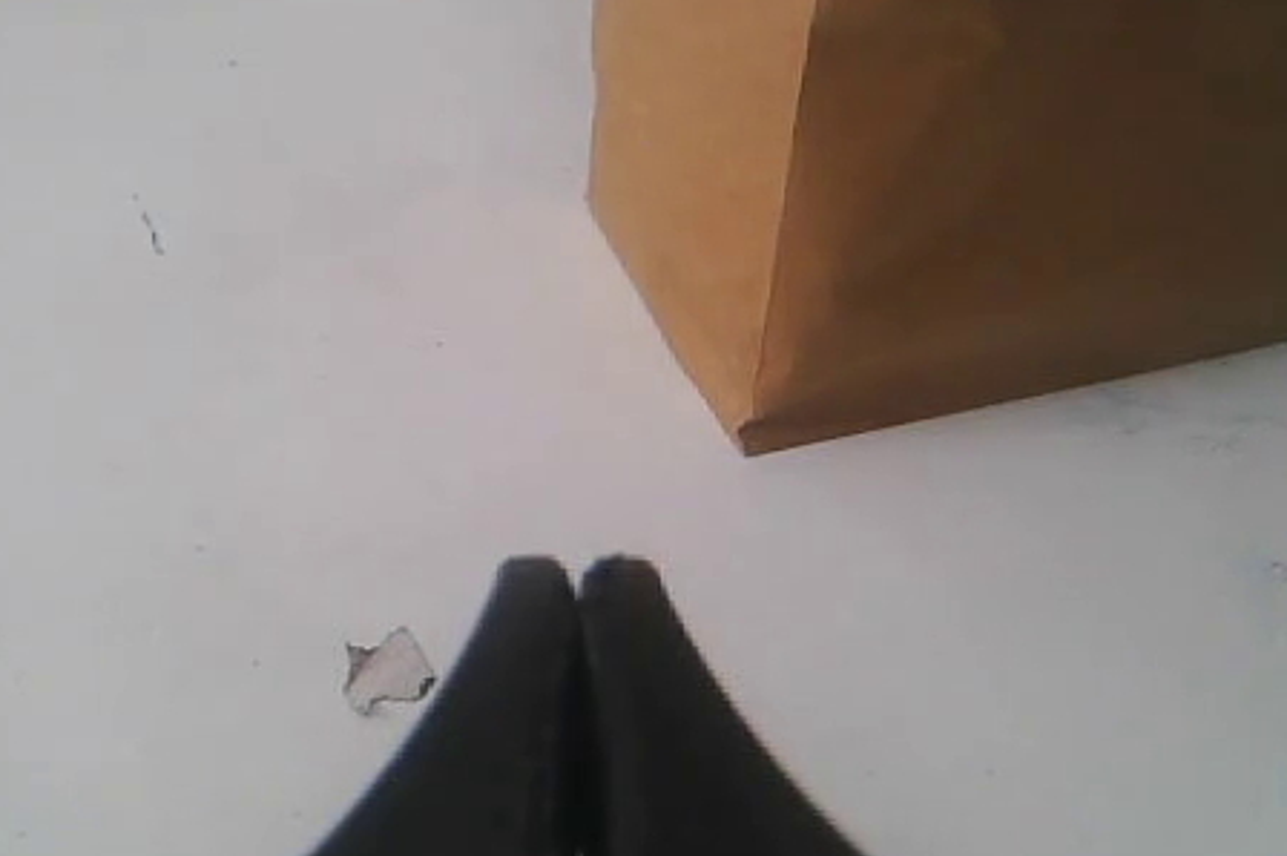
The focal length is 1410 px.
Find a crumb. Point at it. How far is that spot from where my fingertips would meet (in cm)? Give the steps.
Where the fingertips would meet: at (574, 661), depth ≈ 12.0 cm
Crumb: at (386, 667), depth ≈ 33.3 cm
Ahead = object depth − fingertip depth = 33.3 − 12.0 = 21.3 cm
Right of the fingertips ≈ -4.1 cm
Down from the fingertips ≈ 5.8 cm
Total distance = √(ahead² + right² + down²) = √(21.3² + (-4.1)² + 5.8²) = 22.5 cm
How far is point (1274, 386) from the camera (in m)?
0.427
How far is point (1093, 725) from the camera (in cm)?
32.0
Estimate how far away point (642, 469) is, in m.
0.391
